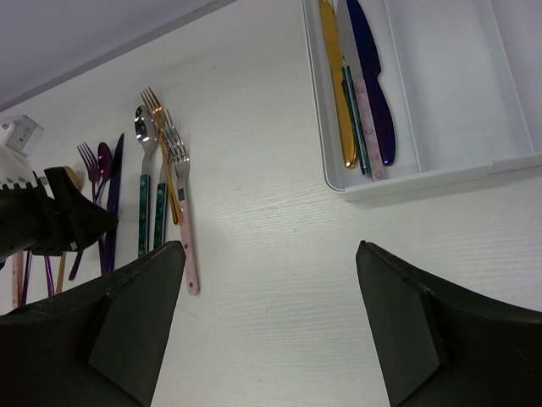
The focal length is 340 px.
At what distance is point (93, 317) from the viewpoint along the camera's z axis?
0.250ft

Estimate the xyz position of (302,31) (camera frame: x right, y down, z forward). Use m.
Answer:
(0.042, -0.204, 0.398)

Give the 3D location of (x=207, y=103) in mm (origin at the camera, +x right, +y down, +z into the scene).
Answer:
(-79, -130, 439)

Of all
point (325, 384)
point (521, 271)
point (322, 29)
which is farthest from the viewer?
point (322, 29)

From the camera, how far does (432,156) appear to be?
0.30 metres

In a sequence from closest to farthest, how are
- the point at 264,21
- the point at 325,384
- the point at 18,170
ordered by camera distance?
the point at 325,384 < the point at 18,170 < the point at 264,21

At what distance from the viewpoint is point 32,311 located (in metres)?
0.07

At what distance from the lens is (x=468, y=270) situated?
0.916 ft

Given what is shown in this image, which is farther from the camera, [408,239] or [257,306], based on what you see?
[257,306]

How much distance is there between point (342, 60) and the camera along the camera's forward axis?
1.172 feet

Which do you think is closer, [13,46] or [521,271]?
[521,271]

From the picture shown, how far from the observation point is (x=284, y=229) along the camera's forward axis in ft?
1.18

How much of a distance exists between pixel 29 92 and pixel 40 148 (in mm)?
149

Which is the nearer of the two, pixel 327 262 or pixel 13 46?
pixel 327 262

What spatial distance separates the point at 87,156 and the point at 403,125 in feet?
1.51

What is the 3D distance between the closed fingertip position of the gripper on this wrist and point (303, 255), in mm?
202

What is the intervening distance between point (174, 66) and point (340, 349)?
426 millimetres

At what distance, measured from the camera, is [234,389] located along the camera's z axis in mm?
349

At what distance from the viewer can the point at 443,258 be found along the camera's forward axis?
0.949ft

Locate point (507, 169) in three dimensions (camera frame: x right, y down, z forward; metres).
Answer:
(0.198, -0.027, 0.273)

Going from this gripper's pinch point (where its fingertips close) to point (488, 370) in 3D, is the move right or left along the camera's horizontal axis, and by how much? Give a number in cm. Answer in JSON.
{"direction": "right", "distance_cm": 3.9}

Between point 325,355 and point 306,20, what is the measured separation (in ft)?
1.14

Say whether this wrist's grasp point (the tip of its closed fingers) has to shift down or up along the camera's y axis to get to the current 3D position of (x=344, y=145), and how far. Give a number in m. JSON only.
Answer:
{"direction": "up", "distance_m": 0.078}

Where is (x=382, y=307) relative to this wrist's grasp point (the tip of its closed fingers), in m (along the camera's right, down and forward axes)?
(0.039, 0.015, -0.036)

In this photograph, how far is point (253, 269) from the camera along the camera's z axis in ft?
1.20

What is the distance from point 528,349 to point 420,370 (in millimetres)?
42

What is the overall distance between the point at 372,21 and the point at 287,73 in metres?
0.11
